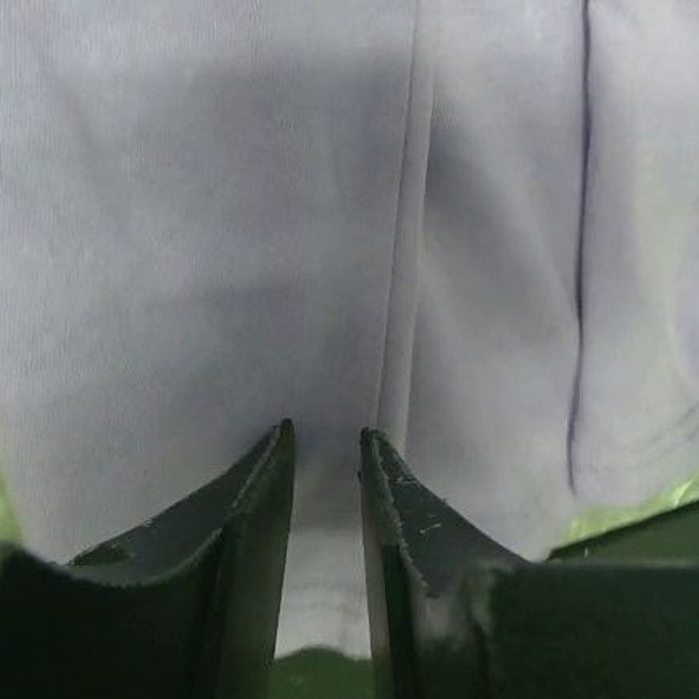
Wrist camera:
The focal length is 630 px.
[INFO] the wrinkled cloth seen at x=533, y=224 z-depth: 15.6 centimeters
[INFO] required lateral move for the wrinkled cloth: right
